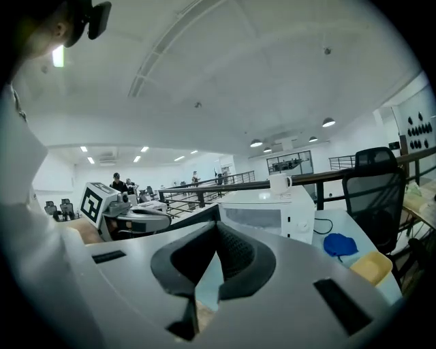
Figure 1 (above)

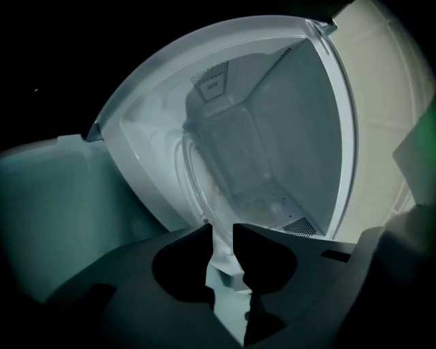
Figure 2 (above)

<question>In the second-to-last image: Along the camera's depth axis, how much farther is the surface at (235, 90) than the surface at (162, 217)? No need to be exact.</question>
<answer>The surface at (235, 90) sits 218 centimeters further back.</answer>
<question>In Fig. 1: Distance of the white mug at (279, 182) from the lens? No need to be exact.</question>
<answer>Maybe 44 centimeters.</answer>
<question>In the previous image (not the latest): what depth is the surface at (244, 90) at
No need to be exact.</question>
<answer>Depth: 236 centimeters.</answer>
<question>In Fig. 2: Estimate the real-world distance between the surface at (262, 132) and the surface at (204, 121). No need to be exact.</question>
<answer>Around 17 centimeters, point to point.</answer>
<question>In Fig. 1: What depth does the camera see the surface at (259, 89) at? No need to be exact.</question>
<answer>Its depth is about 232 centimeters.</answer>
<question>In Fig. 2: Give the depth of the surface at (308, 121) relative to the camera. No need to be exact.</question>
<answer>Approximately 12 centimeters.</answer>
